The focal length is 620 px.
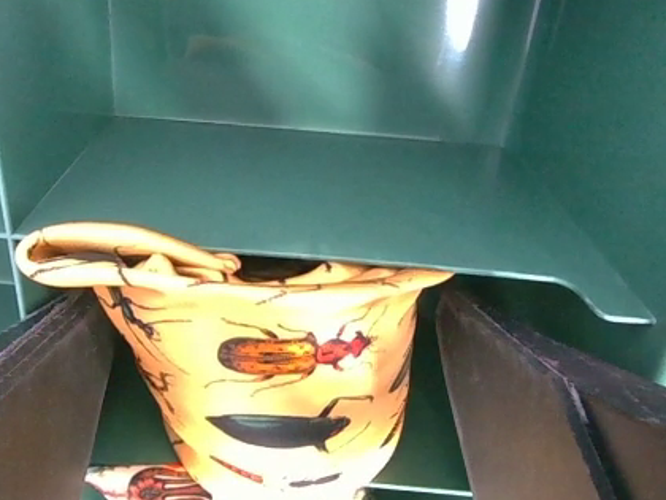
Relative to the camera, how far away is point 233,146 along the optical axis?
0.154 metres

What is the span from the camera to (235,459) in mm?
123

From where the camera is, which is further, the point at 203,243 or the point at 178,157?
the point at 178,157

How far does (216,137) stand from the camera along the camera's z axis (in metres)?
0.158

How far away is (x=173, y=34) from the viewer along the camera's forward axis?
0.507 feet

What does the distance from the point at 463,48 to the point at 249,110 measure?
58mm

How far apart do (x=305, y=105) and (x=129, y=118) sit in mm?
48

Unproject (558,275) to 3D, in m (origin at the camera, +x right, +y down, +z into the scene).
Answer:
(0.041, 0.005, 0.117)

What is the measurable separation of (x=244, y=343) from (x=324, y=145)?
0.071m

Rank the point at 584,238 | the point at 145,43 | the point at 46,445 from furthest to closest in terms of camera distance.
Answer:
the point at 145,43 > the point at 584,238 > the point at 46,445

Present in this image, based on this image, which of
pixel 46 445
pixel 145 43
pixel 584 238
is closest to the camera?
pixel 46 445

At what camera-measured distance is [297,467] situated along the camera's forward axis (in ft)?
0.408

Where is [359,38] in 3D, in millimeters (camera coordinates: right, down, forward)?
(7, -54, 156)

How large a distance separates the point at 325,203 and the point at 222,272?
0.033 metres

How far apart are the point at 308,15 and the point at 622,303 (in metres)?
0.097

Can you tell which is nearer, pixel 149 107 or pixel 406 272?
pixel 406 272

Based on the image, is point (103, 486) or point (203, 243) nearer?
point (203, 243)

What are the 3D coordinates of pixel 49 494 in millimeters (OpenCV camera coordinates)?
(-49, 42, 105)

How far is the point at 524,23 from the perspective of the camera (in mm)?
155

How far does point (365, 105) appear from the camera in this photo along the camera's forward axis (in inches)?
6.51

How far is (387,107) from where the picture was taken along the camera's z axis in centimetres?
16.6

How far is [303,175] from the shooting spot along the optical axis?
143 mm
